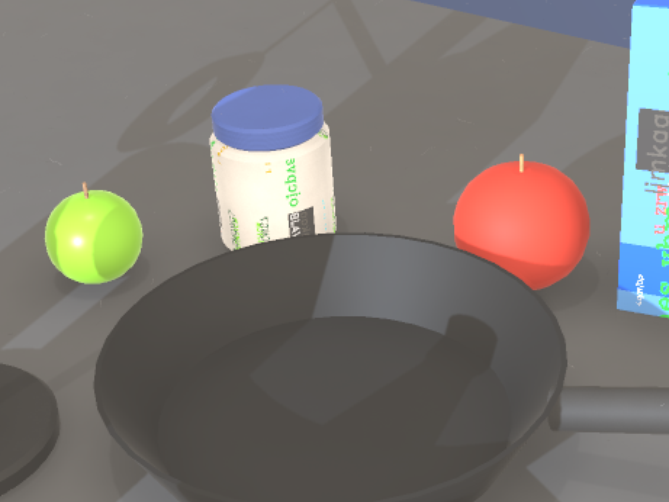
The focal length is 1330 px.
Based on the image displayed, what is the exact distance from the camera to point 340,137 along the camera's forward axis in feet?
3.266

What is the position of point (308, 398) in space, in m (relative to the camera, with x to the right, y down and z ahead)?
(-0.014, 0.079, 0.717)

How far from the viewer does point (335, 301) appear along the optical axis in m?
0.783

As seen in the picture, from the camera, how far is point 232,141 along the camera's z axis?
0.806m

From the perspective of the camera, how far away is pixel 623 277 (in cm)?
76.5

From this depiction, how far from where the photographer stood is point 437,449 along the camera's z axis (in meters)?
0.674

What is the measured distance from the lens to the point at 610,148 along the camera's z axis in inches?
37.43

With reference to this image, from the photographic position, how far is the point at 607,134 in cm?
97.0

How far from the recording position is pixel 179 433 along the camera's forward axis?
698 millimetres

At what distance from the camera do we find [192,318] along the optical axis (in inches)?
29.71

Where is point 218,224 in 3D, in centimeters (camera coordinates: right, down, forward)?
(-7.8, -1.8, 89.4)
